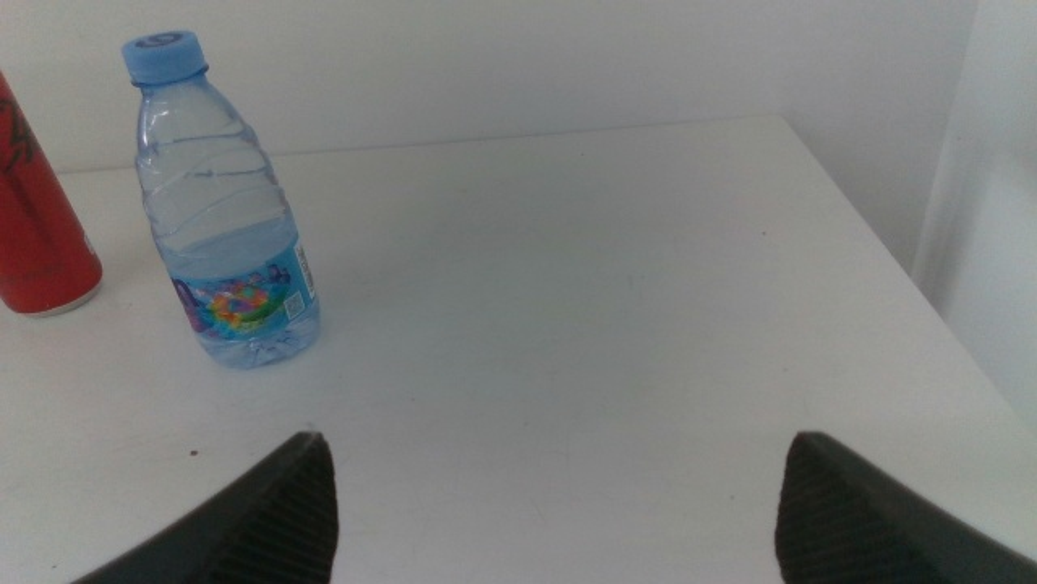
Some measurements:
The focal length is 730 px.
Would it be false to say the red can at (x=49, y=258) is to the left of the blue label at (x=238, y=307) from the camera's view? no
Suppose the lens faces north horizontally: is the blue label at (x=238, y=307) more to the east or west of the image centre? west
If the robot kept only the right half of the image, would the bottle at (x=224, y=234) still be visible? no
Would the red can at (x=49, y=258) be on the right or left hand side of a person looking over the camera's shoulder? left
